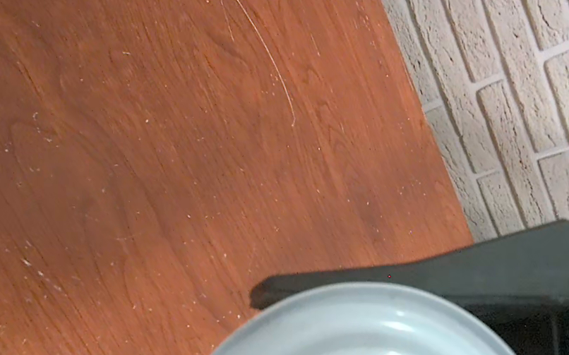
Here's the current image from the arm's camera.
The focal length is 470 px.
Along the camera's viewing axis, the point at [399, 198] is 522 mm out.
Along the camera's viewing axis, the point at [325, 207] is 434 mm out.
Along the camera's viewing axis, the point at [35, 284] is 268 mm out.
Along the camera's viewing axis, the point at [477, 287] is 102 mm out.
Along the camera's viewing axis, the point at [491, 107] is 614 mm out.
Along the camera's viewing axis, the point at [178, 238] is 329 mm out.
